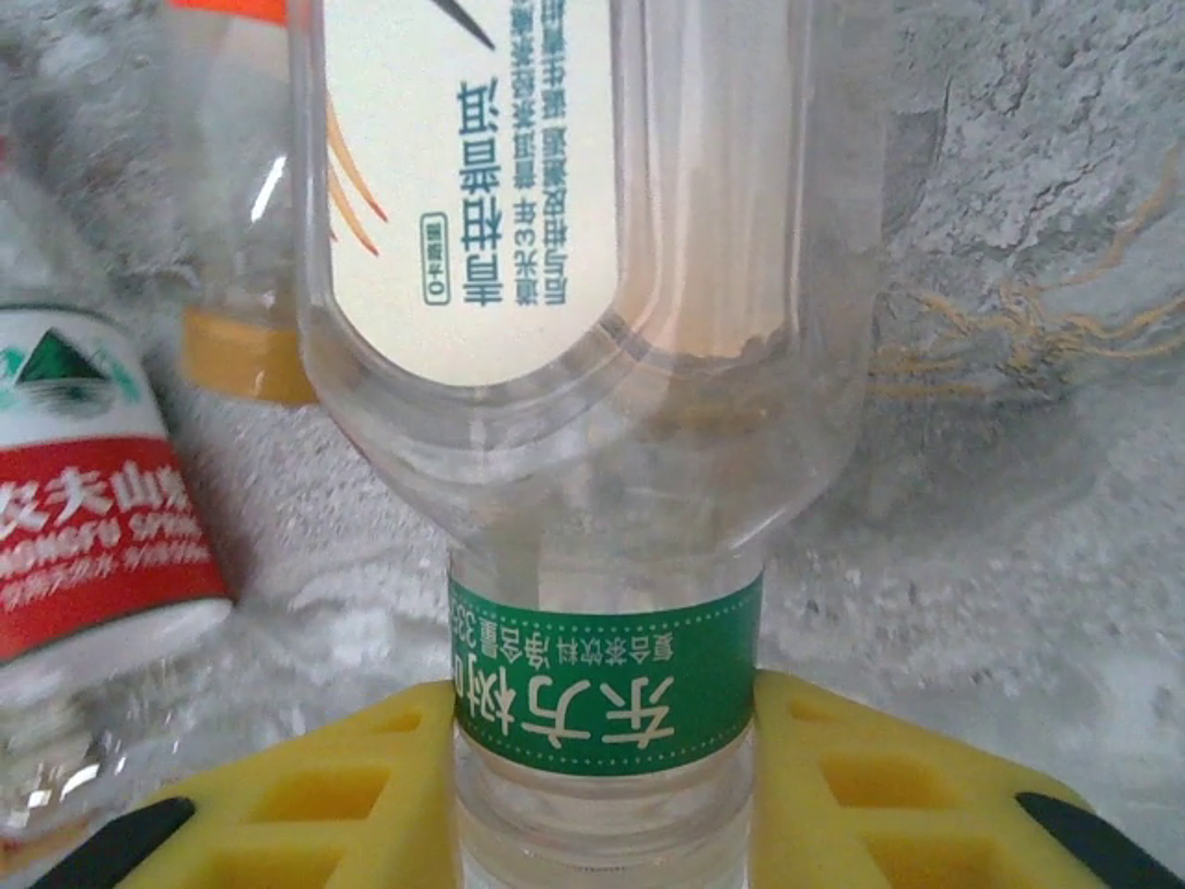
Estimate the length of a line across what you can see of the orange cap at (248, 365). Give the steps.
True size ≈ 1.6 cm
Edge pixels: (242, 396), (257, 324)
Size in the image = √((257 − 242)² + (396 − 324)²) = 74 px
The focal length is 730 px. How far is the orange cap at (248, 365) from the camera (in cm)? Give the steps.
Depth = focal length × true size / size in the image = 730 × 1.6 / 74 = 15.8 cm
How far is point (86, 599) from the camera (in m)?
0.169
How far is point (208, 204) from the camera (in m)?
0.150
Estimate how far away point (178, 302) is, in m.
0.225
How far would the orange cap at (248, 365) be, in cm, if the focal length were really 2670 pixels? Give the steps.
Depth = focal length × true size / size in the image = 2670 × 1.6 / 74 = 57.7 cm
